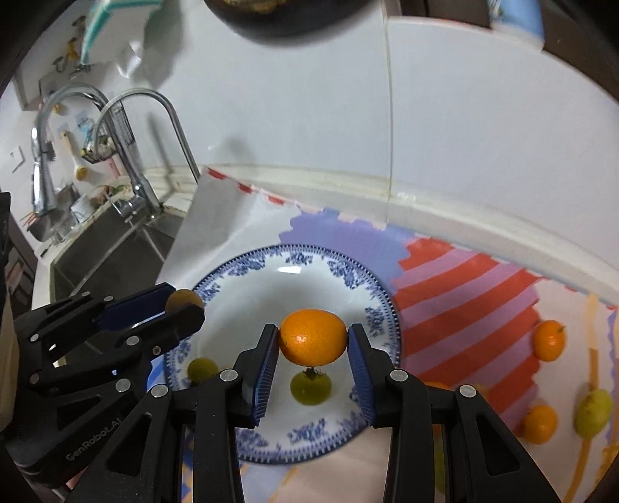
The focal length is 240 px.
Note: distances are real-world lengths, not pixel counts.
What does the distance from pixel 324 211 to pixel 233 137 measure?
18.6cm

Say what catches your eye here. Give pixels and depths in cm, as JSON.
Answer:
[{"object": "orange fruit", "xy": [313, 337], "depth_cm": 11.2}, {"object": "blue-and-white plate", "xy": [360, 286], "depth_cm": 22.0}]

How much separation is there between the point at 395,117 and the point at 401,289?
6.82 inches

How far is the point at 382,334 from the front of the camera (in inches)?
7.25

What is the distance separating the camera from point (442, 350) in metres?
0.173

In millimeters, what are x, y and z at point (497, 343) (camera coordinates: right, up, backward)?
(171, -71, -164)

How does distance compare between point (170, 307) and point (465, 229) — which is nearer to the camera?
point (170, 307)

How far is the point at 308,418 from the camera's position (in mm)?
149

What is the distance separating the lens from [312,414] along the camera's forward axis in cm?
15.1

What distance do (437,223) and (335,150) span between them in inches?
5.69

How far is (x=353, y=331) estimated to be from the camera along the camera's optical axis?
110 mm

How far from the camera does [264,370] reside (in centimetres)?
8.5

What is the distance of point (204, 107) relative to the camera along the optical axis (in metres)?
0.289

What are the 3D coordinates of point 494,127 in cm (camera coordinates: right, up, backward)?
(16.6, 12.7, -14.2)

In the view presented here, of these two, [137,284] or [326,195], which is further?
[137,284]

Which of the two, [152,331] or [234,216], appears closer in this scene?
[152,331]

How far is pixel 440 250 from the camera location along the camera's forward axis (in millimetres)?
240

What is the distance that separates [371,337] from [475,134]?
0.211 meters
